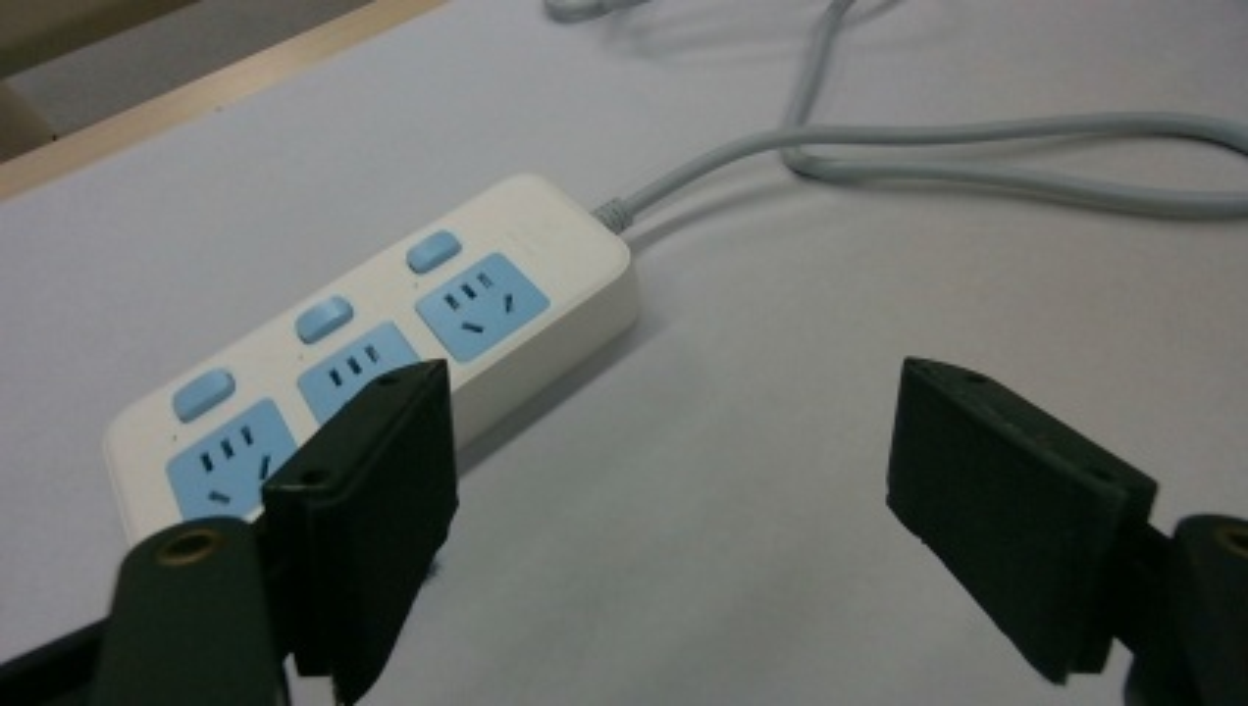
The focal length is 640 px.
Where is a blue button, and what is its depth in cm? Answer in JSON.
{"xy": [210, 389], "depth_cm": 19.5}
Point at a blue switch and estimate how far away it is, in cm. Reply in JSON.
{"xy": [328, 316], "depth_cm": 20.6}
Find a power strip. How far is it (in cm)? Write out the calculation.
Pixel: (501, 292)
Edges: (127, 528), (609, 233)
Size in the image = √((609 - 127)² + (528 - 233)²) = 565 px
Real size ≈ 16.4 cm
Distance from the camera = focal length × real size / size in the image = 640 × 16.4 / 565 = 18.6 cm
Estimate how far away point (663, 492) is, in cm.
19.1
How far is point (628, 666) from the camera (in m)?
0.164
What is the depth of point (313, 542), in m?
0.067
